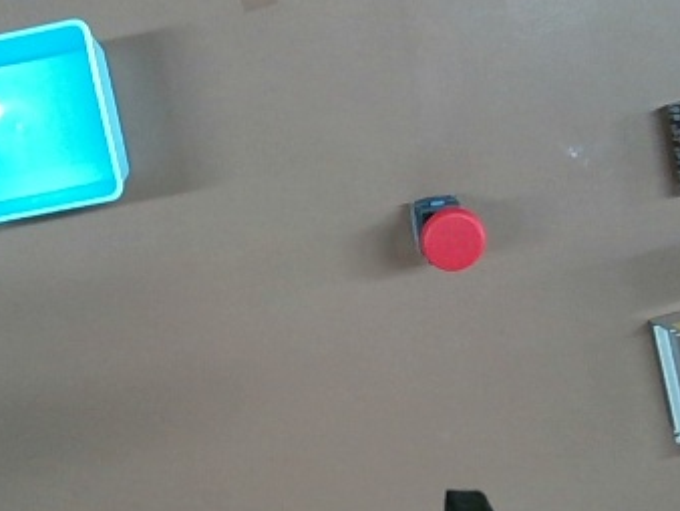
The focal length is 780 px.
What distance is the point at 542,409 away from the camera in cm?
58.7

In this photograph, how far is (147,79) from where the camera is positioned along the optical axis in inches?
20.19

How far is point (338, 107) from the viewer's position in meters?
0.530

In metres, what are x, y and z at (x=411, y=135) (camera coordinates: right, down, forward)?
(0.048, -0.083, 0.538)

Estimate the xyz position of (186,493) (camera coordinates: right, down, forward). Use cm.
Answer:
(-11.4, 17.5, 57.3)

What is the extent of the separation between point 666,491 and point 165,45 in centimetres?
48.8

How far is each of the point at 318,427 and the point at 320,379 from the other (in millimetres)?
37

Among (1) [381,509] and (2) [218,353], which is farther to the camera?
(1) [381,509]

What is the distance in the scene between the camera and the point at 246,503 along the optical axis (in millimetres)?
579

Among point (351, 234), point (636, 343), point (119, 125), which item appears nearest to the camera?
point (119, 125)

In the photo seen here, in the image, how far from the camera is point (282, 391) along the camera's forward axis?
22.25 inches

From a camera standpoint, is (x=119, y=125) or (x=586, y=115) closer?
(x=119, y=125)

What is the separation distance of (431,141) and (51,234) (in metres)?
0.271

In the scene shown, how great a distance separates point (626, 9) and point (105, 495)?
1.649ft

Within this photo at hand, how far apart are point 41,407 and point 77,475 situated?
58 millimetres

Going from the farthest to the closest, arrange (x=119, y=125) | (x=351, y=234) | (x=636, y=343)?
(x=636, y=343), (x=351, y=234), (x=119, y=125)

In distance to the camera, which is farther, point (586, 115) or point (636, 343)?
point (636, 343)

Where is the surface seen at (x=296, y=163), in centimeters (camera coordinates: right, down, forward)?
(-3.1, -6.3, 53.4)

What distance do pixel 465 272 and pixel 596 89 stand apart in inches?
6.04

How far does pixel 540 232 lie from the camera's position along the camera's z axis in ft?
1.841

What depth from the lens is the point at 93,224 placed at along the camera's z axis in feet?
1.733

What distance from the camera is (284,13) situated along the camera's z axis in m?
0.514

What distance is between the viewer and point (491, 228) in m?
0.557
